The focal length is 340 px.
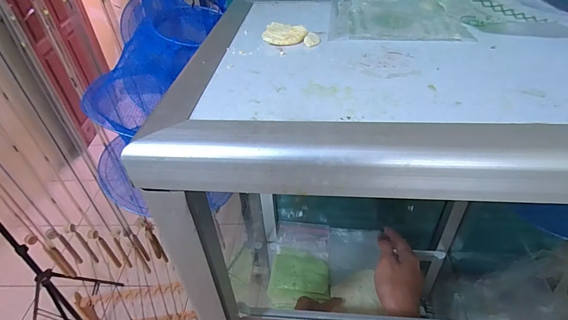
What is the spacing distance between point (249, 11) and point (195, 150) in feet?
0.748

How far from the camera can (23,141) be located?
3.027 feet

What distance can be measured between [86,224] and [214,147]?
3.885ft

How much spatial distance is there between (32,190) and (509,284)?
1293 mm

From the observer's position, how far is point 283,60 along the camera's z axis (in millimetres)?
262

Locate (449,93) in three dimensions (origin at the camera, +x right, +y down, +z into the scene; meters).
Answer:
(0.104, -0.042, 0.213)

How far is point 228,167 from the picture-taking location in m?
0.182

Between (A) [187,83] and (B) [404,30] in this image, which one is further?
(B) [404,30]

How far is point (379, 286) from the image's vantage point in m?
0.477

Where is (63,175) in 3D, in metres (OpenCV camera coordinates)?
(-0.673, 0.048, 1.033)

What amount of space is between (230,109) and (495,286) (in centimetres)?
78.2

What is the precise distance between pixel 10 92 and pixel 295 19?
84.6 centimetres

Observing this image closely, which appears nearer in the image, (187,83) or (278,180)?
(278,180)

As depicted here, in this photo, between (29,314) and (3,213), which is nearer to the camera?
(3,213)

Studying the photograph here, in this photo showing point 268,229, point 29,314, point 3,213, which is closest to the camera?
point 268,229

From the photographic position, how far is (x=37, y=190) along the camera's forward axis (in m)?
1.037

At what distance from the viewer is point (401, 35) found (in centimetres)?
28.7

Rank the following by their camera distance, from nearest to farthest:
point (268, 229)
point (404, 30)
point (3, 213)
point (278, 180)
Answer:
point (278, 180)
point (404, 30)
point (268, 229)
point (3, 213)

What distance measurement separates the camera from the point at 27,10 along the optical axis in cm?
72.7

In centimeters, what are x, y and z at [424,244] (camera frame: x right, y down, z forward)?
(29.0, 17.5, 69.8)

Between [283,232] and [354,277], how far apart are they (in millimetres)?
153

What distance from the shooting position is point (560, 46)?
0.851 feet

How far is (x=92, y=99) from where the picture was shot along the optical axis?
45.8cm
